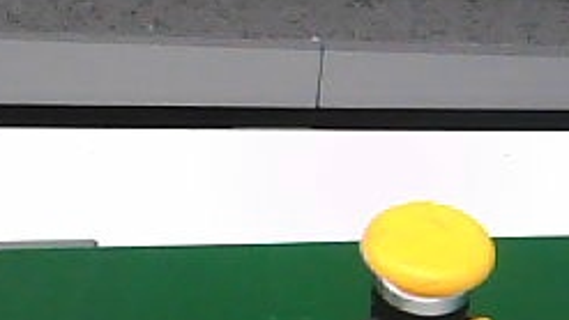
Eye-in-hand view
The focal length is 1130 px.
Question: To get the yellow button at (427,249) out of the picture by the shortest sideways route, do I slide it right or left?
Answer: right

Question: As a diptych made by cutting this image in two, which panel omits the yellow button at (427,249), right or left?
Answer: left

